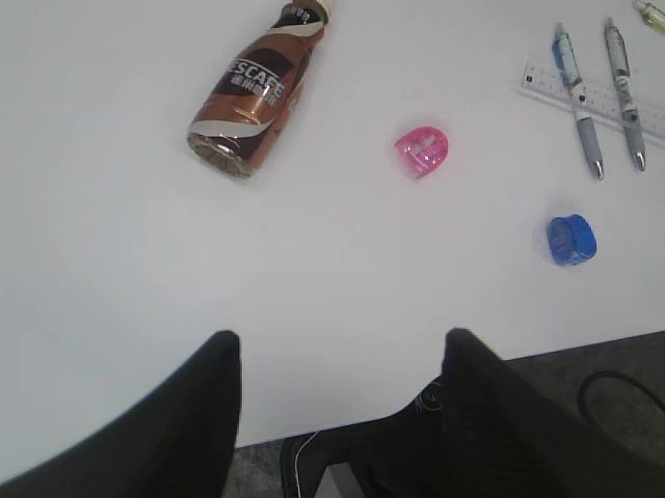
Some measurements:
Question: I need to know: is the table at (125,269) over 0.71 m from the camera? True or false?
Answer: false

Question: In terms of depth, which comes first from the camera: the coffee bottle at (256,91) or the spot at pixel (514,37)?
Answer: the coffee bottle at (256,91)

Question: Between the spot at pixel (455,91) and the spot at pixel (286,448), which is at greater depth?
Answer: the spot at pixel (286,448)

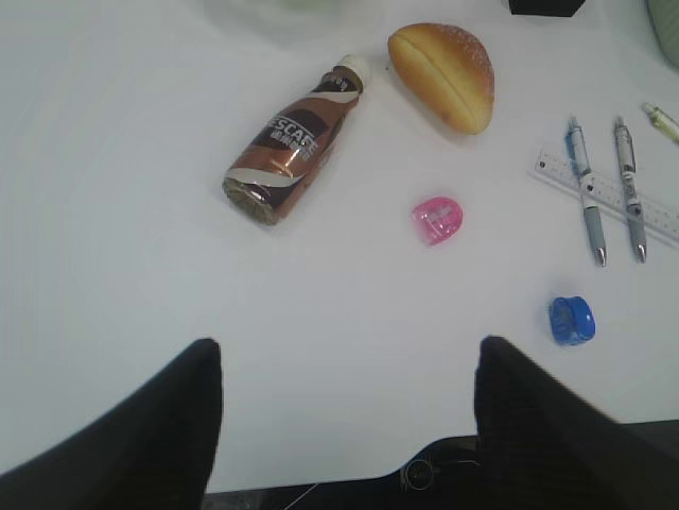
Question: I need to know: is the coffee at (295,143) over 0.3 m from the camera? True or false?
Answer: true

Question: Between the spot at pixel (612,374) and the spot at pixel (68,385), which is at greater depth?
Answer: the spot at pixel (612,374)

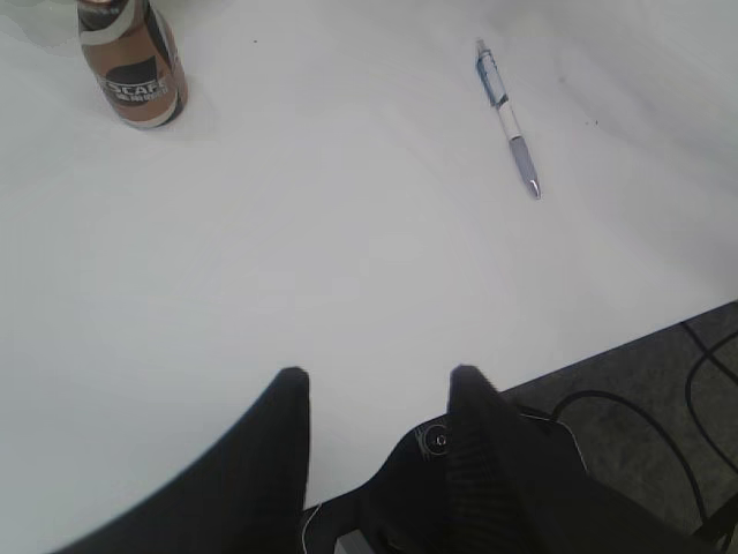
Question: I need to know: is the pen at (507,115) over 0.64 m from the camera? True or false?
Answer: false

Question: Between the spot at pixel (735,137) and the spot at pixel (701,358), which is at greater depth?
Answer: the spot at pixel (701,358)

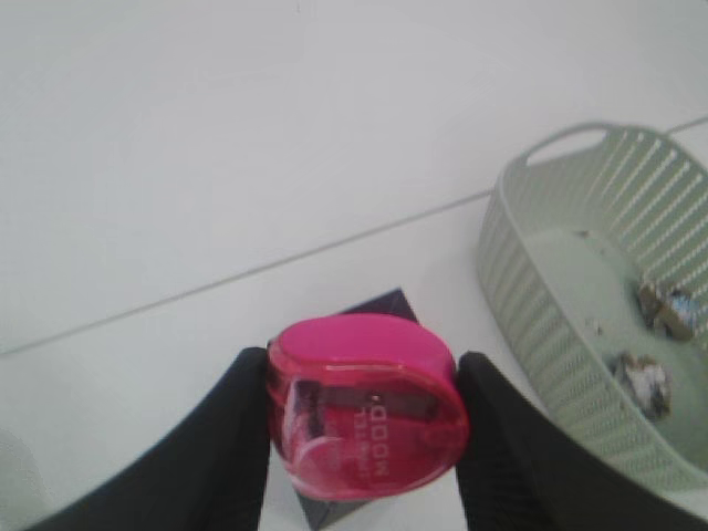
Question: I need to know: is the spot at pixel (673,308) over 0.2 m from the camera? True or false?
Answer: true

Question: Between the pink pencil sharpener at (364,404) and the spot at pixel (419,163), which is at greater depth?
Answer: the spot at pixel (419,163)

